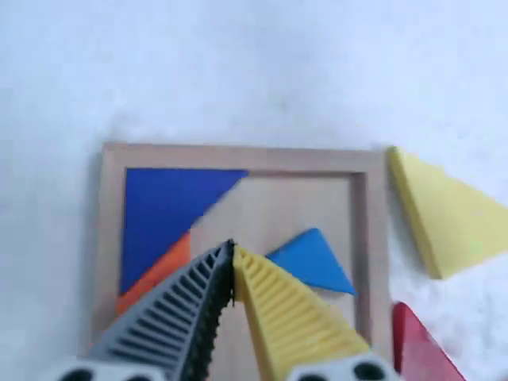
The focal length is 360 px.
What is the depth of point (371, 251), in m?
0.159
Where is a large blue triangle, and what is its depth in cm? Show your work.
Position in the image: (167, 200)
Edge pixels: (126, 172), (184, 232)
Size in the image = √((184 - 126)² + (232 - 172)²) = 83 px
Actual size ≈ 3.2 cm
Distance from the camera = focal length · actual size / size in the image = 360 · 3.2 / 83 = 13.9 cm
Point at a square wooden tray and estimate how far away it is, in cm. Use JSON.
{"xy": [295, 190], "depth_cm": 16.2}
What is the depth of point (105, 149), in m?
0.140
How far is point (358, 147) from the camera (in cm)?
17.2
